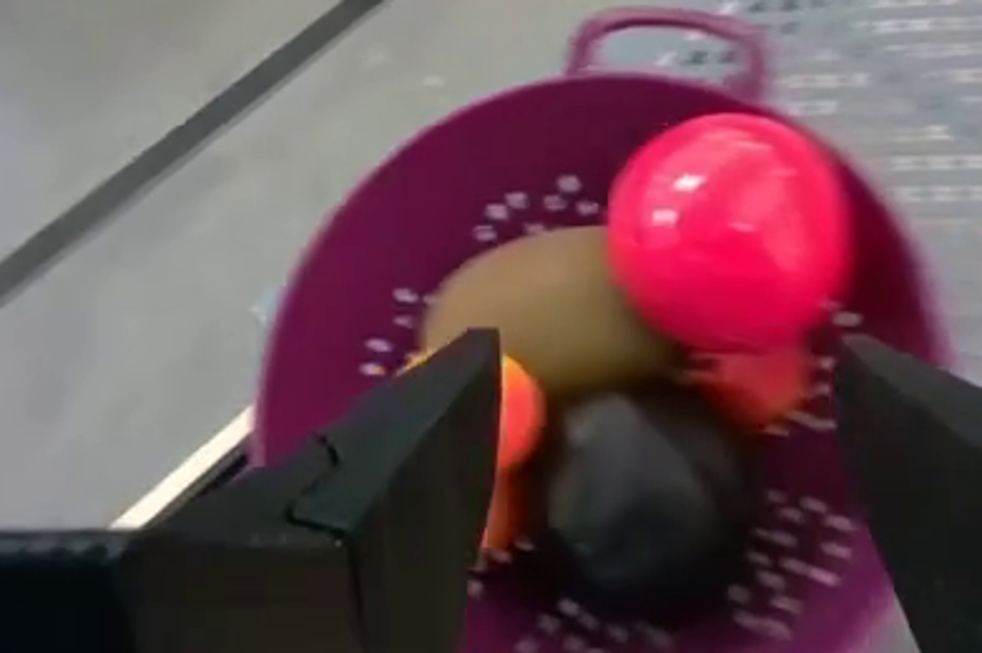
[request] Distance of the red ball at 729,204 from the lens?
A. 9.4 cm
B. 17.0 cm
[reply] B.
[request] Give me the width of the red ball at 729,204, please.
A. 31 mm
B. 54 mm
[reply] B.
